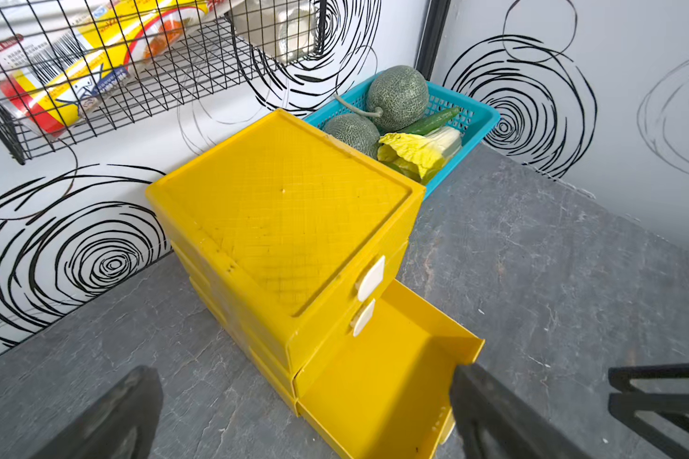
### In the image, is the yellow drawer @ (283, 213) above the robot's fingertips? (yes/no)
yes

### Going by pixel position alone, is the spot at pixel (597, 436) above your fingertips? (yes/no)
no

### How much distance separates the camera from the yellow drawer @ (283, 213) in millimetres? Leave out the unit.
285

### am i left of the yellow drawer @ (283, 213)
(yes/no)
no

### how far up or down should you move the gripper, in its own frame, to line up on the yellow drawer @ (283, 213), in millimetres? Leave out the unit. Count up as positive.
-51

